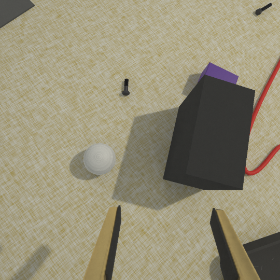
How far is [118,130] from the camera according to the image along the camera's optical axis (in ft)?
1.006

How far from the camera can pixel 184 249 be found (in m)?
0.282

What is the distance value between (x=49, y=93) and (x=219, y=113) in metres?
0.228

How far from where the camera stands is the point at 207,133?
0.712 feet

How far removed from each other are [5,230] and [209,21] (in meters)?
0.431

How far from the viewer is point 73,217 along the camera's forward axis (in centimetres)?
27.5

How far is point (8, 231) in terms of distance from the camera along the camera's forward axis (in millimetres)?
264

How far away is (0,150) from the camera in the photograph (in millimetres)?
283

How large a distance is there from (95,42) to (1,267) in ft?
1.043

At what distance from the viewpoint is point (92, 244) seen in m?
0.271

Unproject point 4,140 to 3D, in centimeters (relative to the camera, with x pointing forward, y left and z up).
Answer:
(28.6, 17.4, 0.0)

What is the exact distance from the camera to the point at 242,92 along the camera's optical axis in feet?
0.762

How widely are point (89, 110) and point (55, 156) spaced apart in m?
0.076

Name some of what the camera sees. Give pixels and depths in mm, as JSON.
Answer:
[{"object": "ball", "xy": [99, 158], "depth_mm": 256}, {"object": "box", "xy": [212, 136], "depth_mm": 217}, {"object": "bolt", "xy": [126, 88], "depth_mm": 314}]

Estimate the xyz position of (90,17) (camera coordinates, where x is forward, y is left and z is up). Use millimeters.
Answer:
(341, 77, 191)
